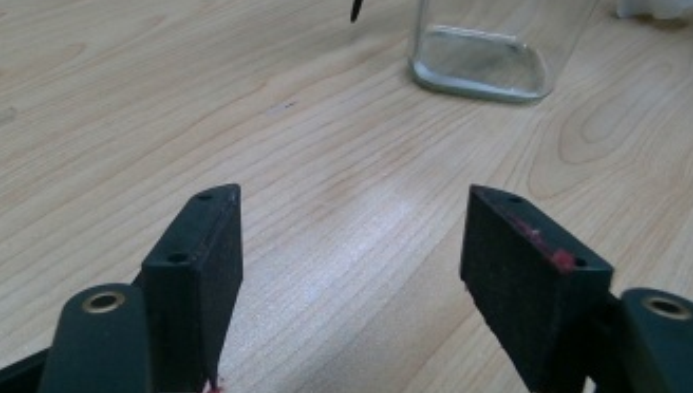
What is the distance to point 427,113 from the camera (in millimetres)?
219

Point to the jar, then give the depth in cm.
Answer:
(495, 30), 20.4 cm

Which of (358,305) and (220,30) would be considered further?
(220,30)

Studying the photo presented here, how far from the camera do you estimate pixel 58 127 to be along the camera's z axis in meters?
0.187

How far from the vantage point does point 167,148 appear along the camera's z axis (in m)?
0.185

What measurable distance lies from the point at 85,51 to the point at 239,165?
122 millimetres

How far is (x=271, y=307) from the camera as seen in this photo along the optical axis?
0.141 m

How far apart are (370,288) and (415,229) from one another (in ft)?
0.103

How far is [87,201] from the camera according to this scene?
16.1 cm

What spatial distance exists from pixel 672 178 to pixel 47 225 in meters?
0.248

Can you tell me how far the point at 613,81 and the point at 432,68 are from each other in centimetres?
10.6

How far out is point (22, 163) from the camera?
0.171 metres

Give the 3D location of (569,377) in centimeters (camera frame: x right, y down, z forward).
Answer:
(3.5, 2.9, 7.5)

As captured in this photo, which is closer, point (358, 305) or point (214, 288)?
point (214, 288)

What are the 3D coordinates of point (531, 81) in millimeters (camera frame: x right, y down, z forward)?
(85, -53, 219)

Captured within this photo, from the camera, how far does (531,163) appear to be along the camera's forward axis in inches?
7.91

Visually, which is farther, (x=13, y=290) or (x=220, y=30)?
(x=220, y=30)

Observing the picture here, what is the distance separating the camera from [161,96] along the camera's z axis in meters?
0.209
